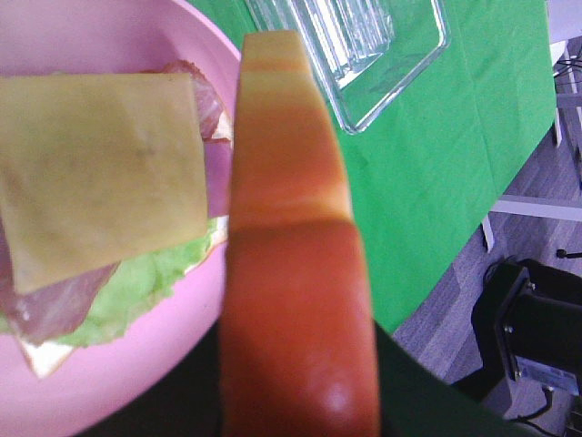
Q: Estimate the true distance between the spot at pixel (x=198, y=412) and the spot at pixel (x=33, y=196).
A: ~14.2 cm.
Q: Estimate the true distance between the spot at pixel (x=422, y=110) and the spot at pixel (x=503, y=253).
A: ~186.7 cm.
Q: Estimate the true distance between the spot at pixel (x=365, y=237) and the spot at pixel (x=449, y=196).
A: ~13.2 cm.
Q: I wonder if the spot at pixel (x=33, y=196) is further away from the camera than the spot at pixel (x=365, y=237).
A: No.
Q: From this vantage point, how far off is the spot at pixel (x=449, y=196)?
A: ~44.7 cm.
